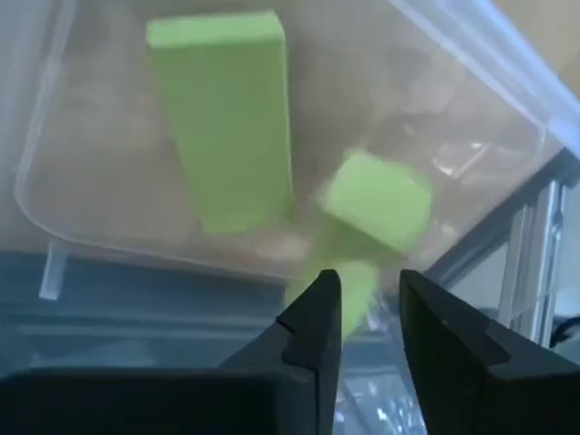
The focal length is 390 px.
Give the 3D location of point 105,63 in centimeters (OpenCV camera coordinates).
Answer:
(-4.7, -4.0, 10.5)

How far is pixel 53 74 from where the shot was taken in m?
0.105

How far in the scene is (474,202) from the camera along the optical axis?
18.7 cm

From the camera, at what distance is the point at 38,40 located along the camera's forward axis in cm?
9.8

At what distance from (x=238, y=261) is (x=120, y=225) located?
0.051m

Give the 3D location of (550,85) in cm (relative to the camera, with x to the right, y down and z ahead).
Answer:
(10.4, -5.3, 14.6)

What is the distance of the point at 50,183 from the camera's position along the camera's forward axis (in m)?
0.128

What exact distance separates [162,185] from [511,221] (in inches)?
6.39

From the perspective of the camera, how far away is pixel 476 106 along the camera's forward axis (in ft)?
0.476

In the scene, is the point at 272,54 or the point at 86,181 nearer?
the point at 272,54

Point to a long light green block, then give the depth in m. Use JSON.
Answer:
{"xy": [225, 121], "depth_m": 0.102}

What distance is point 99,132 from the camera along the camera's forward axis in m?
0.119

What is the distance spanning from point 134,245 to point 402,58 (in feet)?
0.386

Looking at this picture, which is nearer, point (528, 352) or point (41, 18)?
point (528, 352)

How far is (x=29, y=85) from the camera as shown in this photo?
0.105m

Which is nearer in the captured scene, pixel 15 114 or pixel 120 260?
pixel 15 114

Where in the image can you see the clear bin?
[540, 106]

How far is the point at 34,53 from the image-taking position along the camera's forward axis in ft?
0.329

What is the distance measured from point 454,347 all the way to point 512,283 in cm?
14.4
